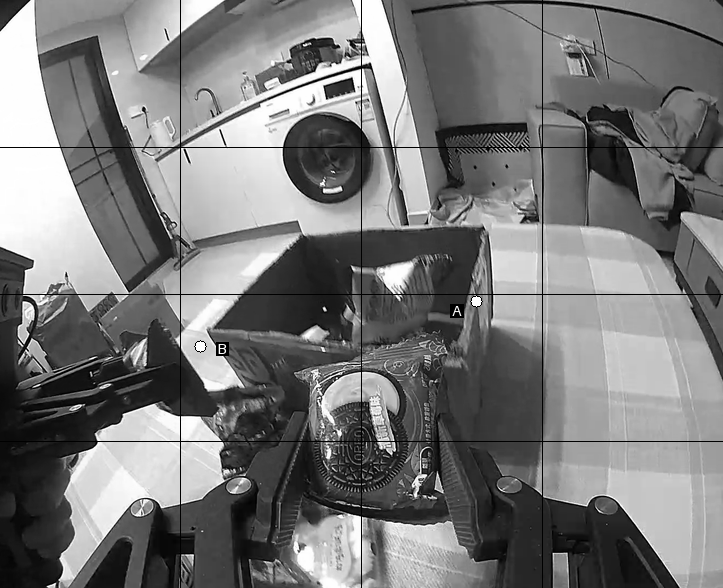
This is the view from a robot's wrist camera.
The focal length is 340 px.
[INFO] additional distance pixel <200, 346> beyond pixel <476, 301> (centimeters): 28.8
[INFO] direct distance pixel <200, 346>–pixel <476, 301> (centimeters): 46.5
